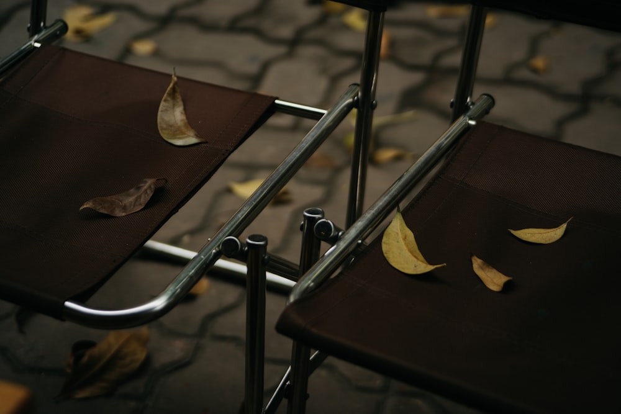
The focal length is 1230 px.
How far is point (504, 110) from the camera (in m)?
2.098
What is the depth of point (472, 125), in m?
1.408
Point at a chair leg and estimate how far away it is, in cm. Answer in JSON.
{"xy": [364, 115], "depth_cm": 144.6}
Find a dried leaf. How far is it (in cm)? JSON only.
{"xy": [106, 364], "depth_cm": 158.4}
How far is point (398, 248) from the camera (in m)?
1.237
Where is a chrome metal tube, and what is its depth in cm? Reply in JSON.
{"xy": [217, 239], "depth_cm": 123.1}
